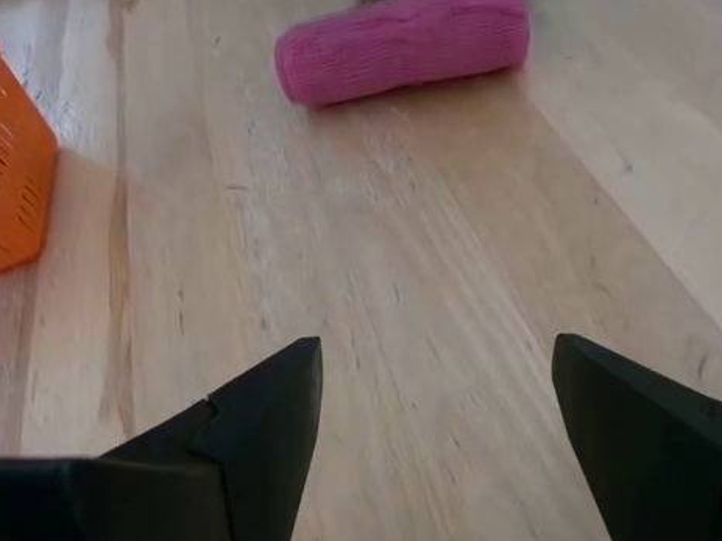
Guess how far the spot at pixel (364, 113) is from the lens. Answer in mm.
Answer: 232mm
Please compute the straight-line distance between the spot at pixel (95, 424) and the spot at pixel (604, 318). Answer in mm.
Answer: 178mm
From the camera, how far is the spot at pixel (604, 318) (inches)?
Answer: 5.9in
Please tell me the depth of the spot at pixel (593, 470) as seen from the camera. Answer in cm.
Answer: 8.7cm
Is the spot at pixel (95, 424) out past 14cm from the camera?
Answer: Yes
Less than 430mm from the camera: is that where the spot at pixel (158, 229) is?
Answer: Yes
